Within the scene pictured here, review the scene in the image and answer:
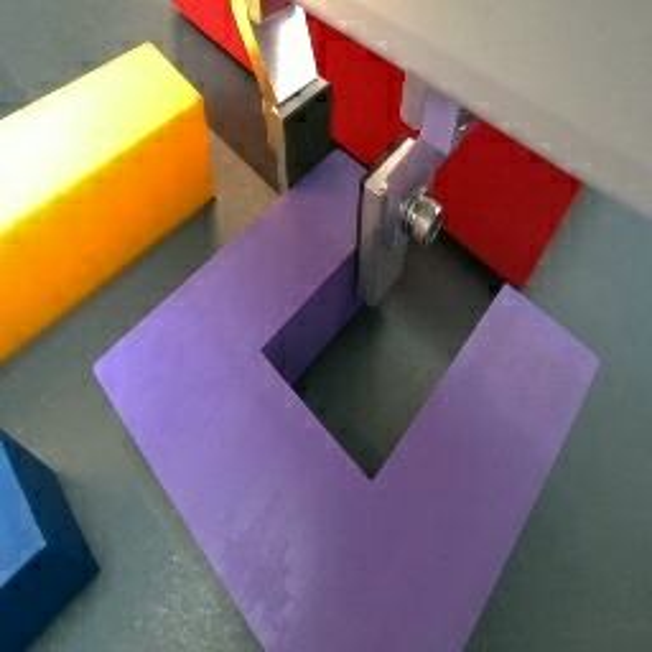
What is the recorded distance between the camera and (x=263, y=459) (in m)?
0.10

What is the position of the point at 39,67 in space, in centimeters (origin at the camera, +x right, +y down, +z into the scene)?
(-14.7, -10.2, 20.8)

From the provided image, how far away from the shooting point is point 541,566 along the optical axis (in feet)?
0.39

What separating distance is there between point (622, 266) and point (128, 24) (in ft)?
0.90

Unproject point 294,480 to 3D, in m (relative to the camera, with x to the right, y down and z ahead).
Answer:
(-0.006, 0.030, 0.103)

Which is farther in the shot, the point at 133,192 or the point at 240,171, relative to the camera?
the point at 240,171

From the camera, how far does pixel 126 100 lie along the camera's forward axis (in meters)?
0.14

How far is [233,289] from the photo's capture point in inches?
5.12

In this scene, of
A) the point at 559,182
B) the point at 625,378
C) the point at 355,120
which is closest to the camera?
the point at 559,182

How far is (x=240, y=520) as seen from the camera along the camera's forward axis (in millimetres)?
98

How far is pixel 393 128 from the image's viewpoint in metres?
0.16

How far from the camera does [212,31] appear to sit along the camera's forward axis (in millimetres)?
219

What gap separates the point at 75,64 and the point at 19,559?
20.1 cm

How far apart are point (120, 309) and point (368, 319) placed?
0.306ft

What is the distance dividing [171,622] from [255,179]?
13.3 centimetres

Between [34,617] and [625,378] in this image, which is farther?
[625,378]

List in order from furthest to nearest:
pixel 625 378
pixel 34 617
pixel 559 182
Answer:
pixel 625 378 > pixel 559 182 > pixel 34 617

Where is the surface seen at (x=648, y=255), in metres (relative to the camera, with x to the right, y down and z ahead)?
(0.145, -0.023, 0.173)

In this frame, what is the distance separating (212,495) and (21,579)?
1.66 inches

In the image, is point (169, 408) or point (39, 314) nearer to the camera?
point (169, 408)

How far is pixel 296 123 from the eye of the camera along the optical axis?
140 mm

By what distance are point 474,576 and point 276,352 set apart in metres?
0.07

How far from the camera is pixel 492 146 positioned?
0.445 feet
